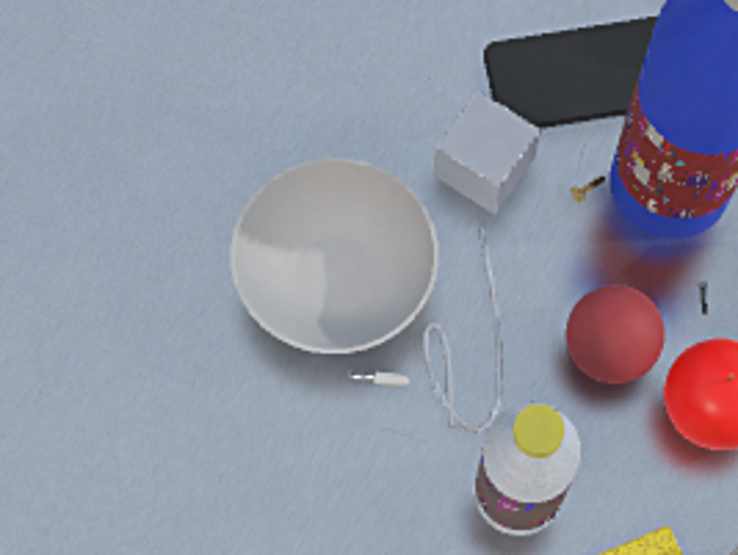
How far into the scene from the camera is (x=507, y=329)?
1321mm

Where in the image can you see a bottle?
(703, 98)

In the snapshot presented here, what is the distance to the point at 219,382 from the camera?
1309 mm

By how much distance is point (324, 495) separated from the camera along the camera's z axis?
50.52 inches

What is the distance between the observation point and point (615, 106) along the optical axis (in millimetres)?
1368

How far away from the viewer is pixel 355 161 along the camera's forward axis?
130.9cm

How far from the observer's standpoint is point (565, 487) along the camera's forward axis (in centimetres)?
117.6
